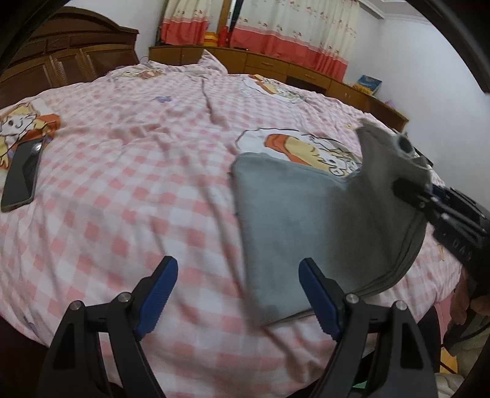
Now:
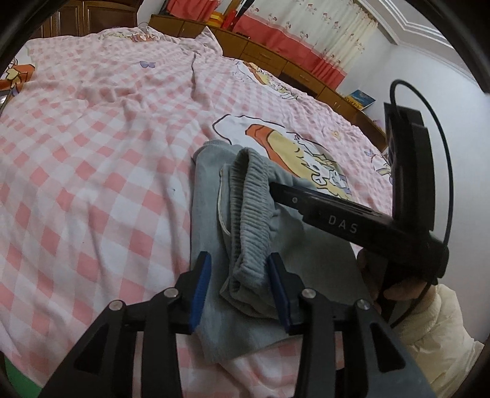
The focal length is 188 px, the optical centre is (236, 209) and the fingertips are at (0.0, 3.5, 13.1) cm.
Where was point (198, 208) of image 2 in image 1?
[245, 203]
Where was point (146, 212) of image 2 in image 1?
[197, 216]
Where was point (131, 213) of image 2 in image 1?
[186, 218]
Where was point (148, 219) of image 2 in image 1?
[199, 220]
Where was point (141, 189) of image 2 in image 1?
[190, 201]
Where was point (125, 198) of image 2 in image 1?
[178, 208]
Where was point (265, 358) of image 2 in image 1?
[306, 324]
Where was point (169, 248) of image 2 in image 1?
[219, 239]
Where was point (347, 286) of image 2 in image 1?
[374, 254]
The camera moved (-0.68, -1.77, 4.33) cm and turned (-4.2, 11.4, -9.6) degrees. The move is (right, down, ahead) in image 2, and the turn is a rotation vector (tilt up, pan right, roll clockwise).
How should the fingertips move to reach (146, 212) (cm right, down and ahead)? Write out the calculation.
Same point in image 1: (197, 216)
Lens distortion: small
Without the rotation = (197, 216) rotated by (4.2, -11.4, 9.6) degrees = (156, 192)
Parallax in y = 192 − 212 = -20 px
Pixels from centre = 192 − 209 = -17 px
Depth = (focal length × move down − pixels from centre × move ahead) ÷ parallax = (188 × (-1.77) − (-17) × 4.33) ÷ (-20) = (-332.76 − (-73.61)) ÷ (-20) = -259.15 ÷ (-20) = 13.0 cm
Right of the camera ≈ -6.9 cm
Down from the camera ≈ 0.3 cm
Offset = (right, down, depth) − fingertips = (-6.9, 0.3, 13.0) − (0.0, 3.5, 13.1) = (-6.9, -3.2, -0.1) cm
Between the fingers? no
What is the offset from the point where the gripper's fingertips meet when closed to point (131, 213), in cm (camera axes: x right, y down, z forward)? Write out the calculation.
Same point in image 1: (186, 218)
Lens distortion: noticeable, but triangulation still works here
Without the rotation = (186, 218) rotated by (4.2, -11.4, 9.6) degrees = (144, 192)
Parallax in y = 192 − 213 = -21 px
Pixels from centre = 192 − 209 = -17 px
Depth = (focal length × move down − pixels from centre × move ahead) ÷ parallax = (188 × (-1.77) − (-17) × 4.33) ÷ (-21) = (-332.76 − (-73.61)) ÷ (-21) = -259.15 ÷ (-21) = 12.3 cm
Right of the camera ≈ -7.7 cm
Down from the camera ≈ 0.3 cm
Offset = (right, down, depth) − fingertips = (-7.7, 0.3, 12.3) − (0.0, 3.5, 13.1) = (-7.7, -3.2, -0.8) cm
Between the fingers? no
